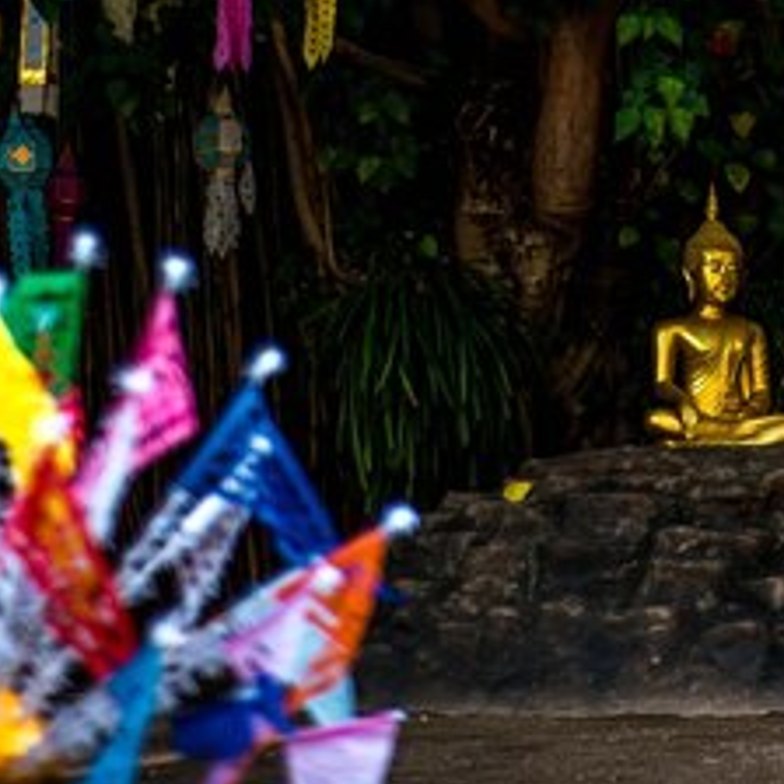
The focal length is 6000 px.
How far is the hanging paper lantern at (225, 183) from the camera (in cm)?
1210.2
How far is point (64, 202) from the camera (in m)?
12.723
